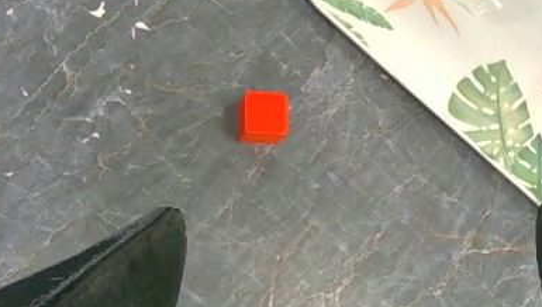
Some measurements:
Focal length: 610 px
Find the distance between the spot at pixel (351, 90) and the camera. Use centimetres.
40.3 cm
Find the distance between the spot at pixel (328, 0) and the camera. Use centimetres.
41.0 cm
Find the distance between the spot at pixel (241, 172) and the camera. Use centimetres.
37.4 cm
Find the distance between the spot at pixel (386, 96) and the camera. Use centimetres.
40.8 cm
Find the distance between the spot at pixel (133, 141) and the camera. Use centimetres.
36.4 cm
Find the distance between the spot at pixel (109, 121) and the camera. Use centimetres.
36.3 cm
